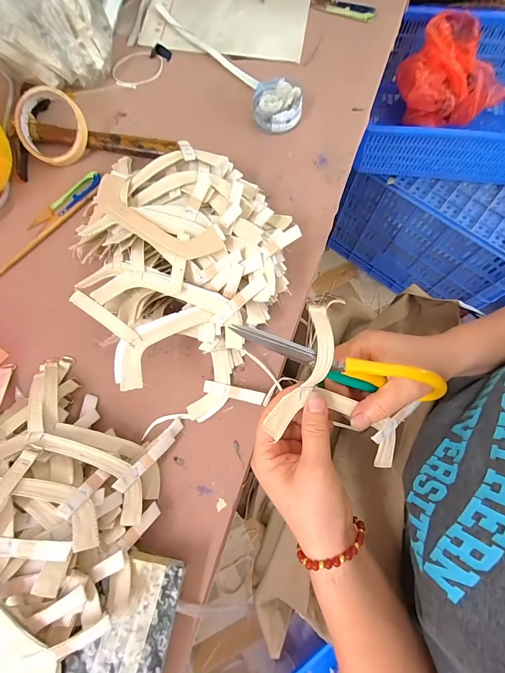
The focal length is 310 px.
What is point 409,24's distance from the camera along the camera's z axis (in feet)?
2.713

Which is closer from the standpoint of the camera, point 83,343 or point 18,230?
point 83,343

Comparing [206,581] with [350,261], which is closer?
[206,581]

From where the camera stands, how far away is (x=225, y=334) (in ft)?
1.155

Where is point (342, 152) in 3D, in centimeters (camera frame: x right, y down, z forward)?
(13.2, -26.7, 46.9)

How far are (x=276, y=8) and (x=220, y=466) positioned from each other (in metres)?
0.743

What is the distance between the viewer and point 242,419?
35.2 centimetres

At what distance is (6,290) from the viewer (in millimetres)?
400

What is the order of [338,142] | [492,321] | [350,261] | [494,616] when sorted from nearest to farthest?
[494,616]
[492,321]
[338,142]
[350,261]

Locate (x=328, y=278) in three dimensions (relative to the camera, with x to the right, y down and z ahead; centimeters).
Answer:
(28.9, -21.4, 119.7)

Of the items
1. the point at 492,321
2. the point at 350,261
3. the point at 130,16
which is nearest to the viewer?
the point at 492,321

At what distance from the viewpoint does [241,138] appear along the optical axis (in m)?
0.471

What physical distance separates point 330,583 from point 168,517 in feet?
0.582

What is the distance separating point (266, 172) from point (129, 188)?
0.195m

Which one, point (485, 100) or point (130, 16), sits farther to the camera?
point (485, 100)

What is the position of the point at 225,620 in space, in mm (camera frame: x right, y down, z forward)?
(-79, 843, 884)

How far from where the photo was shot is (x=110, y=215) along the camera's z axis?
1.096ft

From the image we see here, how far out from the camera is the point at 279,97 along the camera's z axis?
0.451 meters

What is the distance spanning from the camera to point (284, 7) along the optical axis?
0.557 m

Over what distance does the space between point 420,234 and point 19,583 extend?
1.073 m

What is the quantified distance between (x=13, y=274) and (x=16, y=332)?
0.261 ft

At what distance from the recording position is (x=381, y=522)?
12.56 inches

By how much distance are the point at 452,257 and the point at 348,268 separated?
366 millimetres
